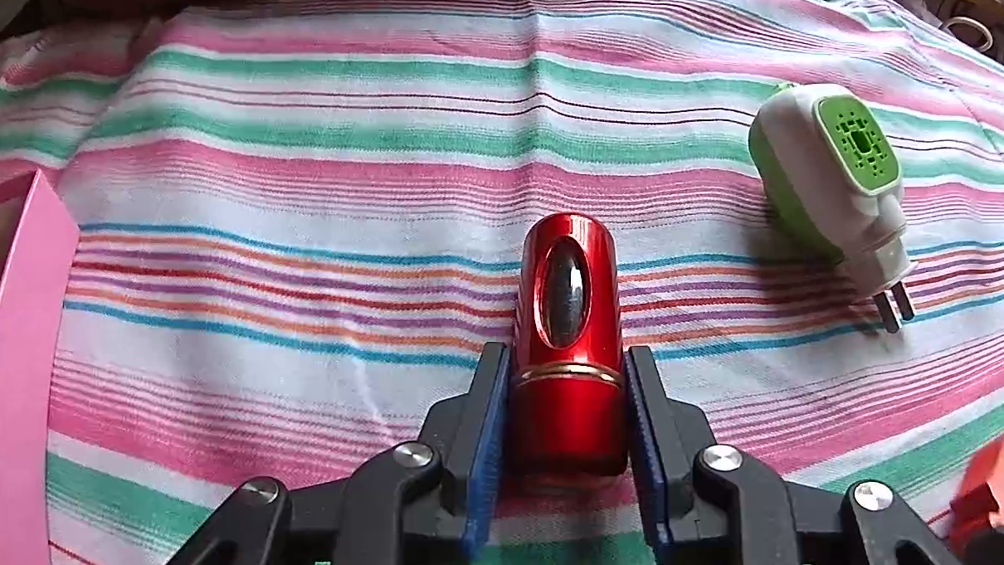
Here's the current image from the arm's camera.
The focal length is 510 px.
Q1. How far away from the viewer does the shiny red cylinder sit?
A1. 10.0 centimeters.

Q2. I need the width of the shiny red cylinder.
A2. 2.4 centimeters.

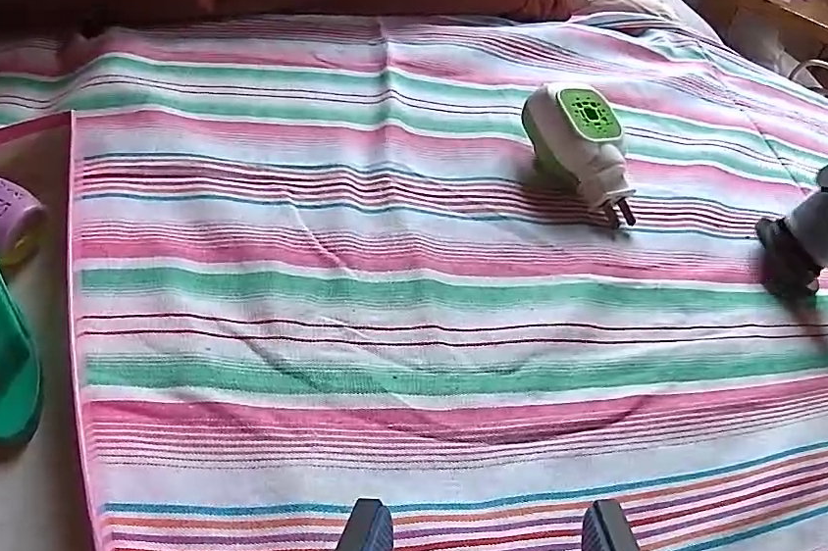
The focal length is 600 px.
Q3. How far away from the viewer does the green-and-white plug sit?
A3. 30.2 centimeters.

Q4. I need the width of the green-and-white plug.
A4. 4.5 centimeters.

